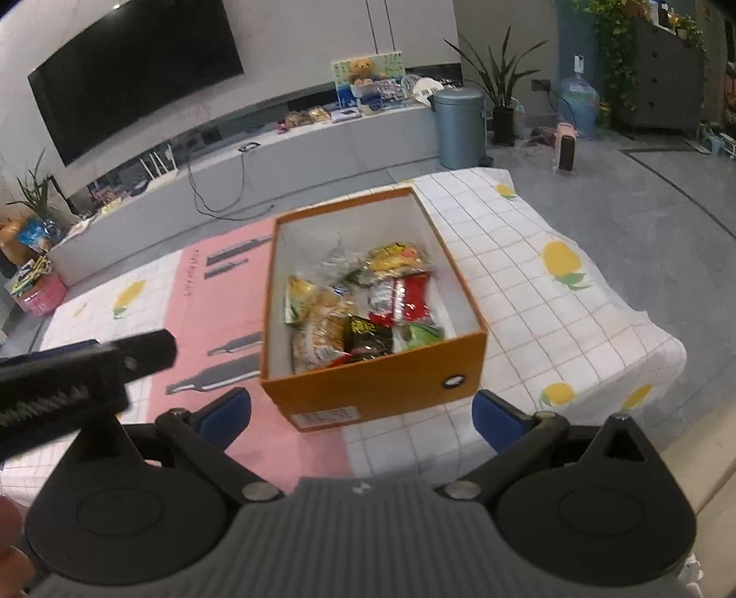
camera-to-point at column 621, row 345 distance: 0.4 m
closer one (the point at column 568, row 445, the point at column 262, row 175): The point at column 568, row 445
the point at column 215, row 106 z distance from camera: 1.4 m
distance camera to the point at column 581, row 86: 1.5 m
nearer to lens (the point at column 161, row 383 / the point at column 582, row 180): The point at column 161, row 383
